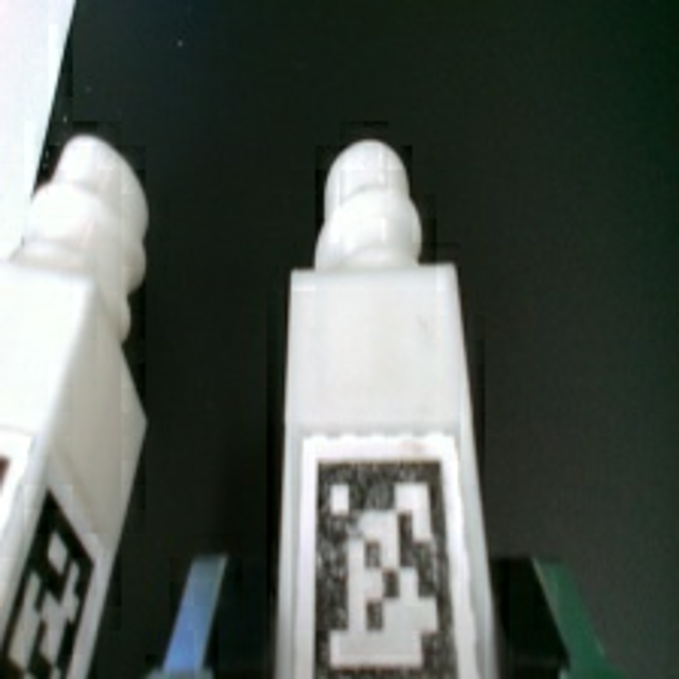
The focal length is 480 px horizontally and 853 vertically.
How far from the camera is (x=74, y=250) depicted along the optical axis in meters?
0.097

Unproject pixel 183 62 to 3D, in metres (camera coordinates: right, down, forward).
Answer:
(-0.052, -0.050, 0.156)

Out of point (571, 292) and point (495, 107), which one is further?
point (495, 107)

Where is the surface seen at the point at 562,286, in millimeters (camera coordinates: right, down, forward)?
(58, -7, 128)

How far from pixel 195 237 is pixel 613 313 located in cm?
11.2

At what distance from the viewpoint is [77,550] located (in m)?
0.087

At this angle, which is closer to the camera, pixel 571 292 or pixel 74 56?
pixel 571 292

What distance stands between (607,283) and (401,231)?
0.072m

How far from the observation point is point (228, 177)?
0.139 m

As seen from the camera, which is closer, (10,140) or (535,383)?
(535,383)

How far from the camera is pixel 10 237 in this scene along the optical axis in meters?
0.129

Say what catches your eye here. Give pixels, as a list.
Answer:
- white leg (377, 425)

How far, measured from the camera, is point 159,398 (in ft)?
0.373

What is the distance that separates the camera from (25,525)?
0.073 m

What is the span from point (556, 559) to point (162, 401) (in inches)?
3.58

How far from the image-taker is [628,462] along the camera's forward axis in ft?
0.365

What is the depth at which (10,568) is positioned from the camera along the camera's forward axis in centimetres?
7.0
